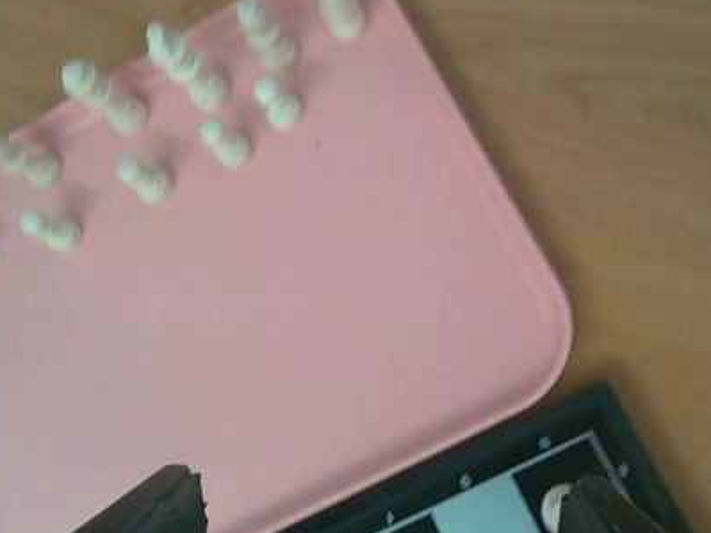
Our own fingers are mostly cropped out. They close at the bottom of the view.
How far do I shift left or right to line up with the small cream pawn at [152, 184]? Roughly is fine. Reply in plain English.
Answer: 11 centimetres to the left, more or less.
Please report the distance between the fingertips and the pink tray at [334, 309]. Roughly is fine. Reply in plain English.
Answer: Close to 20 centimetres.
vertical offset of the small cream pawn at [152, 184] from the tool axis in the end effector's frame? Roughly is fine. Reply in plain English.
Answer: It's 3 centimetres down in the gripper's frame.
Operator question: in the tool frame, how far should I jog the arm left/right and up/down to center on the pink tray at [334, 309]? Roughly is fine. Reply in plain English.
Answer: Move the gripper 2 centimetres to the left and 7 centimetres down.
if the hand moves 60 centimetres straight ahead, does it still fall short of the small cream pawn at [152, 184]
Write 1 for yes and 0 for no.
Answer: 0
